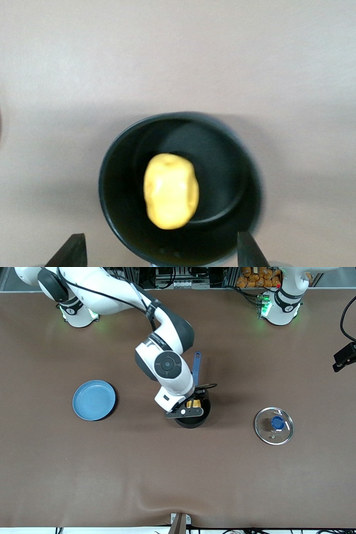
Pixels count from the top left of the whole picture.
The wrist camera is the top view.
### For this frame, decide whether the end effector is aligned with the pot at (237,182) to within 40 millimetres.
no

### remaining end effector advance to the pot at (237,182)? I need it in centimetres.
15.9

